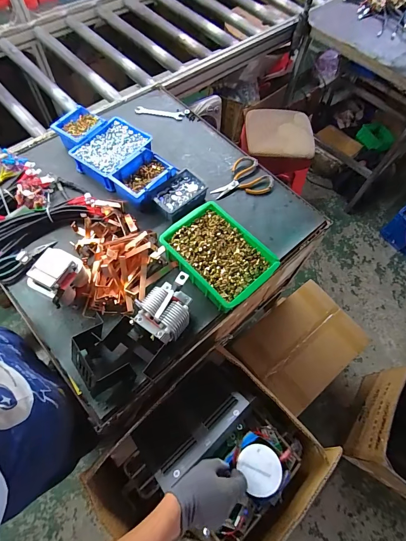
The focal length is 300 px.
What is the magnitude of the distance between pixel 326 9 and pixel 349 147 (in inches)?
25.56

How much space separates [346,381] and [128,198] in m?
1.23

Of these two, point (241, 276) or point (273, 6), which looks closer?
point (241, 276)

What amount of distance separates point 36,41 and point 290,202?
1263 mm

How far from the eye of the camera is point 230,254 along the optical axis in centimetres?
72.3

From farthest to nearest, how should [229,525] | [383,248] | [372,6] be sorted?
[383,248] → [372,6] → [229,525]

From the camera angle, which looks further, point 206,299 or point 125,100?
point 125,100

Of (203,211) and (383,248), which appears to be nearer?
(203,211)

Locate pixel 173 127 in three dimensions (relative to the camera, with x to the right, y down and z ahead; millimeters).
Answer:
(-98, -473, 993)

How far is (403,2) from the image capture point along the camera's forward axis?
1.29 metres

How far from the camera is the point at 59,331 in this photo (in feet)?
2.24

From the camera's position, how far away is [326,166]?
5.683 feet

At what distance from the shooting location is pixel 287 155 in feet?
4.16

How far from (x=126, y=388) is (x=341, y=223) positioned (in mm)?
1522

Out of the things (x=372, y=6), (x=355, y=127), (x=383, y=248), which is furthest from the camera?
(x=355, y=127)

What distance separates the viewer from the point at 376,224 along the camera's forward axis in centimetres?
170.6

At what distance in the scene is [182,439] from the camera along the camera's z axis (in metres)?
0.69

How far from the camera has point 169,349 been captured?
2.205 ft

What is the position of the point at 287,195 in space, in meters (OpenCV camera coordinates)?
(0.245, -0.218, 0.878)

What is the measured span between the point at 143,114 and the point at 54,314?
702 mm

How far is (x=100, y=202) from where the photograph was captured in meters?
0.78

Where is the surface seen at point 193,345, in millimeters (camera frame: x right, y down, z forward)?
(-22, 172, 685)

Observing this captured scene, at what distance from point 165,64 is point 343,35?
76.4 cm
